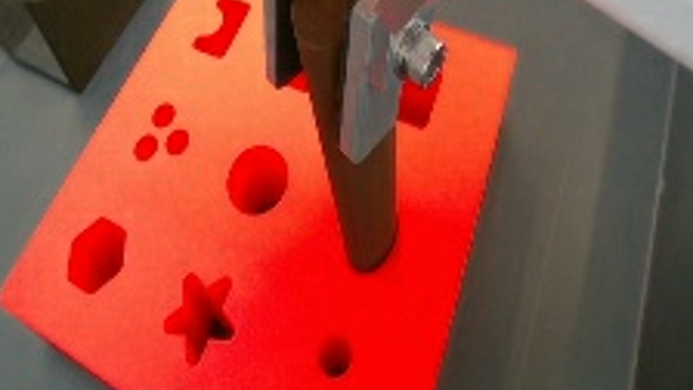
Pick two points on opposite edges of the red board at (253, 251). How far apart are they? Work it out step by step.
Physical size ≈ 22.8 cm
Edges: (60, 193), (454, 312)
Size in pixels = √((454 - 60)² + (312 - 193)²) = 412 px
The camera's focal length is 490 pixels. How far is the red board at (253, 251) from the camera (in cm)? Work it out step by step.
Distance = focal length · physical size / size in pixels = 490 · 22.8 / 412 = 27.1 cm
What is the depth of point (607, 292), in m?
0.276
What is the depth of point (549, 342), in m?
0.269
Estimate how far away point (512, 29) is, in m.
0.364
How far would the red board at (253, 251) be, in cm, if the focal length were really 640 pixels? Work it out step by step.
Distance = focal length · physical size / size in pixels = 640 · 22.8 / 412 = 35.4 cm
